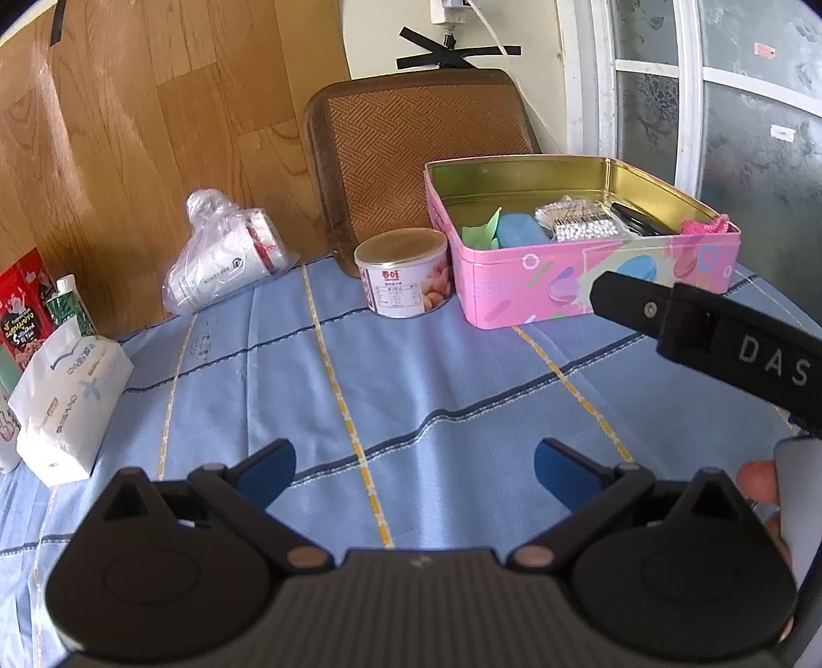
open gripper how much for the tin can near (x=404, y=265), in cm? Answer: Roughly 7.6 centimetres.
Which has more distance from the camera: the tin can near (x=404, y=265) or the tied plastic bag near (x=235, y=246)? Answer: It would be the tied plastic bag.
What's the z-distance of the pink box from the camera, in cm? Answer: Looks like 28.1 centimetres.
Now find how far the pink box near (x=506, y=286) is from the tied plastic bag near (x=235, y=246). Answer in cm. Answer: 32.1 centimetres
